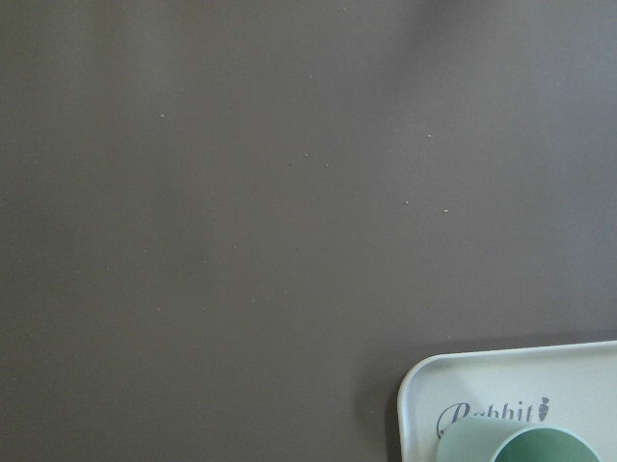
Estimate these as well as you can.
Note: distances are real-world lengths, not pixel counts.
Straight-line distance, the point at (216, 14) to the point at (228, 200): 0.151 m.
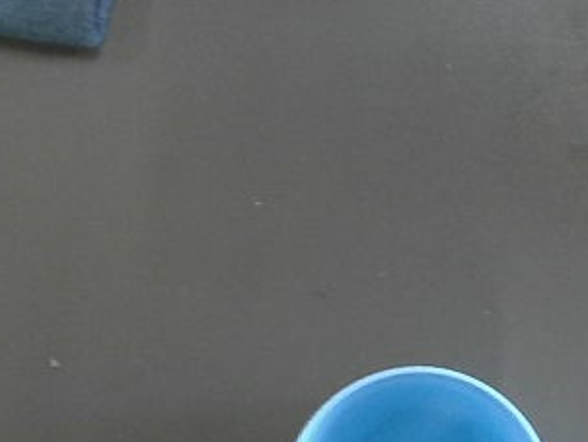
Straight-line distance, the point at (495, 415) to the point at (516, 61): 0.149 m.
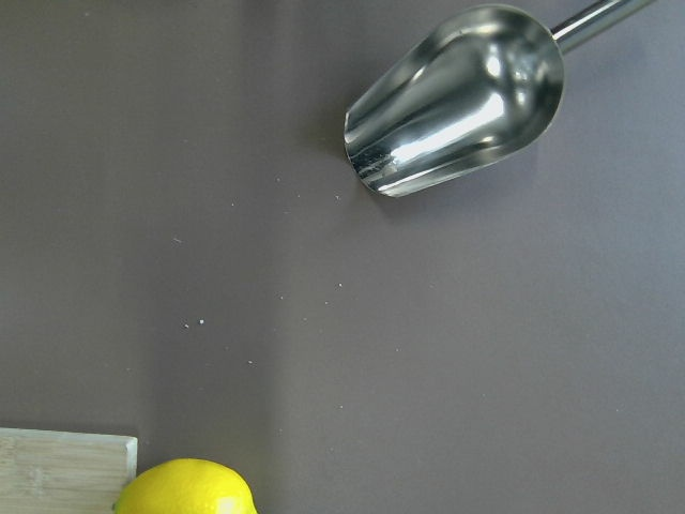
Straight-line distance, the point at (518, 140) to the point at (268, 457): 0.281 m.
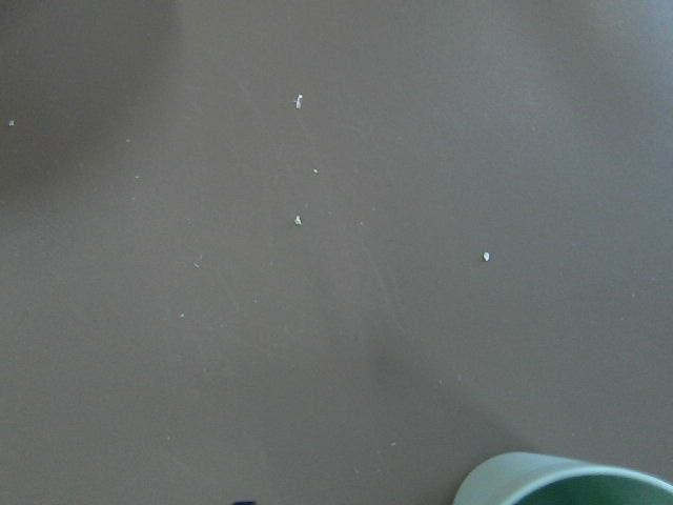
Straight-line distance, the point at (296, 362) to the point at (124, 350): 0.077 m.
